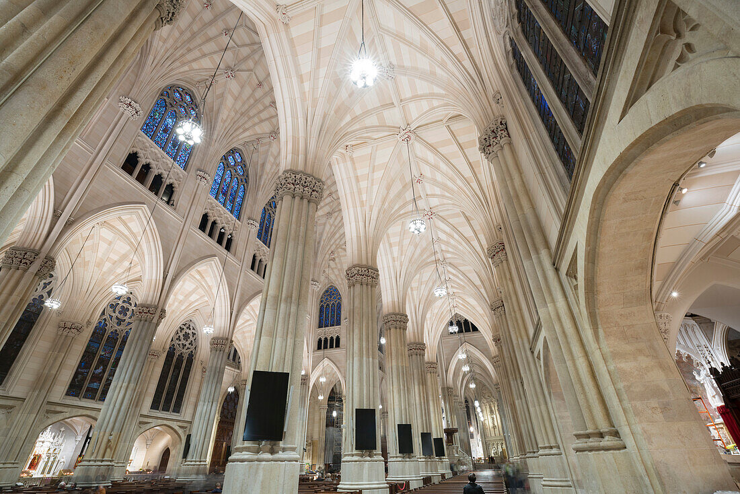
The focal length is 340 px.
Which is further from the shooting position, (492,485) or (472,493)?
(492,485)

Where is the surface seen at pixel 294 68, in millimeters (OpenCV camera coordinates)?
(-2312, -5455, 10234)

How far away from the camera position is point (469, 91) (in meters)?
9.70

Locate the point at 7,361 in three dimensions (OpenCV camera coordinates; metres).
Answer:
(-15.89, 5.02, 14.67)

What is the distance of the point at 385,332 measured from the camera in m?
16.5

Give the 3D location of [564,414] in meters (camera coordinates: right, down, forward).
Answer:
(4.87, 4.18, 8.38)

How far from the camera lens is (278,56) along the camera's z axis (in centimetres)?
1001

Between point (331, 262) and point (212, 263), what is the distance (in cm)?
904

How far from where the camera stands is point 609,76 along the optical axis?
10.3 feet

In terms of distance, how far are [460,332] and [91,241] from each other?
29.6 metres

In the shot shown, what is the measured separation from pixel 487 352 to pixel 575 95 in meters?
31.5

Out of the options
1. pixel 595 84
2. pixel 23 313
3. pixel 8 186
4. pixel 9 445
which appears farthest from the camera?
pixel 23 313

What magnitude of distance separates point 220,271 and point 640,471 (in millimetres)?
18249

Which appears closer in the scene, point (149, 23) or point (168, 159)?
point (149, 23)

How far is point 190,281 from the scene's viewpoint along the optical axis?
20344 mm

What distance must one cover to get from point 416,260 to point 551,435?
1189cm

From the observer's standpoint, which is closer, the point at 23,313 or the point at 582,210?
the point at 582,210

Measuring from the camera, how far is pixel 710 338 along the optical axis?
43.1 ft

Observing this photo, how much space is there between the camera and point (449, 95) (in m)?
10.8

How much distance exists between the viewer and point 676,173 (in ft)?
11.3

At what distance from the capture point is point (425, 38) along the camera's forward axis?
32.6ft

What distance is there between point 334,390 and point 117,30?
3217 centimetres

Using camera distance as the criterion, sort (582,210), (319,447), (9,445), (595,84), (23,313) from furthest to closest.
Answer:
1. (319,447)
2. (23,313)
3. (9,445)
4. (582,210)
5. (595,84)
